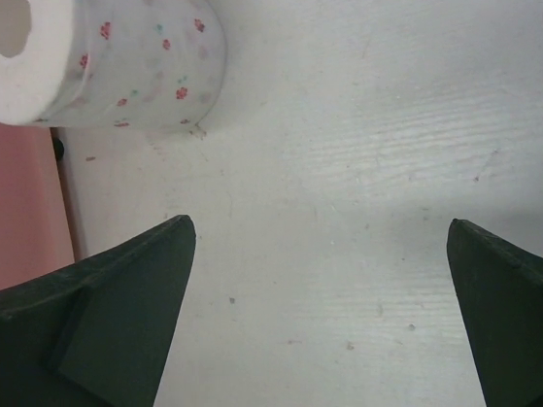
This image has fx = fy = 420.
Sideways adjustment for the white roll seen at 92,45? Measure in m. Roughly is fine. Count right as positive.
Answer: -0.11
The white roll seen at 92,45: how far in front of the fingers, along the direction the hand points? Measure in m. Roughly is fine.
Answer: 0.10
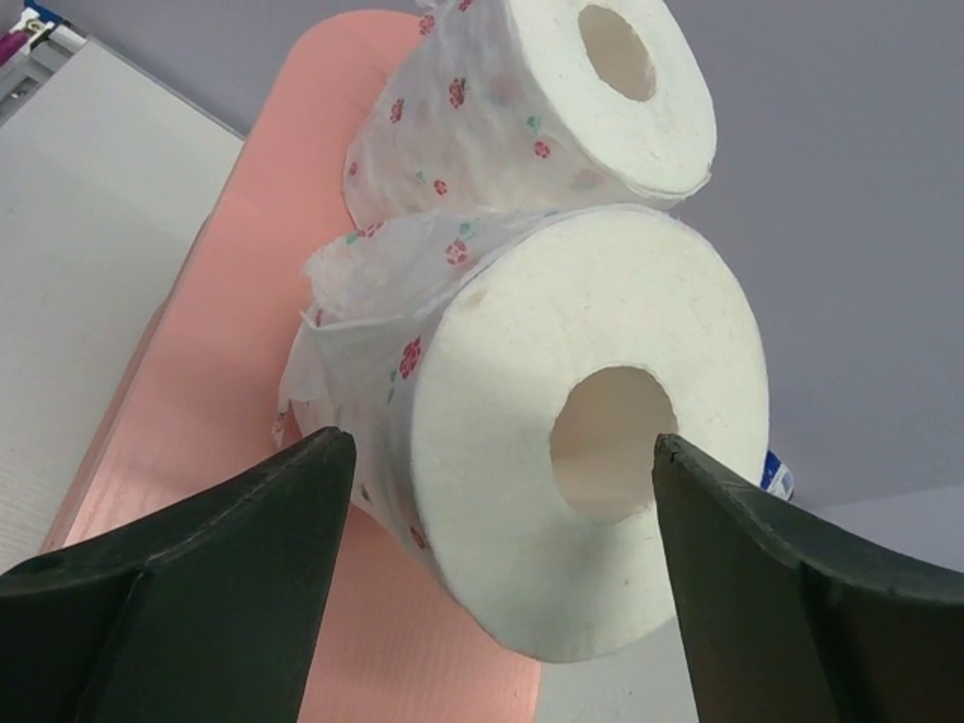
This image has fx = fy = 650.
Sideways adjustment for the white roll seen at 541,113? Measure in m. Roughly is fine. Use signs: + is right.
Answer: 0.01
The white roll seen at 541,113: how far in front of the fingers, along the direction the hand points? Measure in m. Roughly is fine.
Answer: 0.10
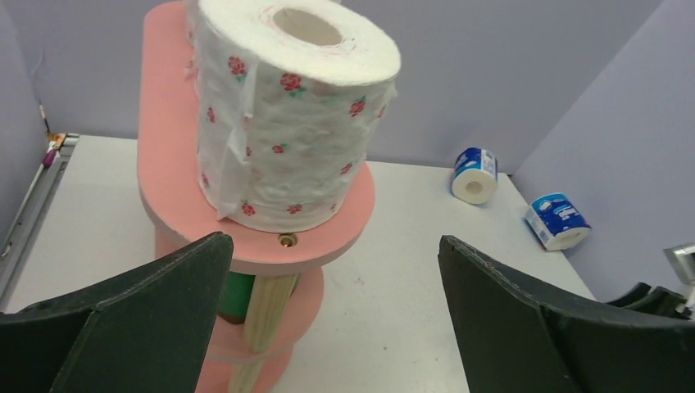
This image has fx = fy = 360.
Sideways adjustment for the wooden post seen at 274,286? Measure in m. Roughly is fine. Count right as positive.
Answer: -0.05
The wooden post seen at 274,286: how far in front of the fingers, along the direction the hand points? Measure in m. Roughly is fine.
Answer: 0.03
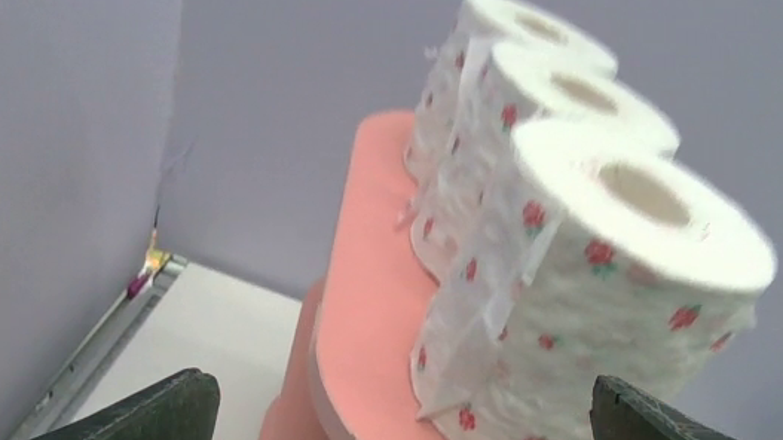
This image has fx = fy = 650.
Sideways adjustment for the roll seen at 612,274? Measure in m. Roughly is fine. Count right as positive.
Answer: 0.06
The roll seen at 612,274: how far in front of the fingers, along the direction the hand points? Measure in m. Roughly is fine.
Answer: 0.06
